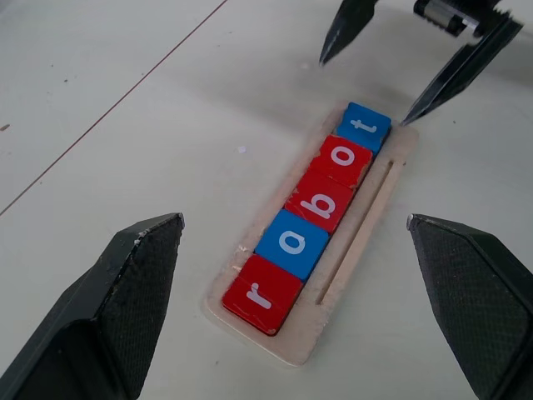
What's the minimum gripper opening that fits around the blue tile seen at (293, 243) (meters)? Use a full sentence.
The blue tile seen at (293, 243) measures 0.033 meters across.
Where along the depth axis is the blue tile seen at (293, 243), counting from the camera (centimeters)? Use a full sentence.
The depth of the blue tile seen at (293, 243) is 18.1 centimeters.
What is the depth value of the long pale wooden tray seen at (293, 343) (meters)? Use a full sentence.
The long pale wooden tray seen at (293, 343) lies at roughly 0.161 meters from the camera.
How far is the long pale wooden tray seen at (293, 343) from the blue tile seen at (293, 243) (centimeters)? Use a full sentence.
Taking depth into account, the long pale wooden tray seen at (293, 343) and the blue tile seen at (293, 243) are 5.1 centimeters apart.
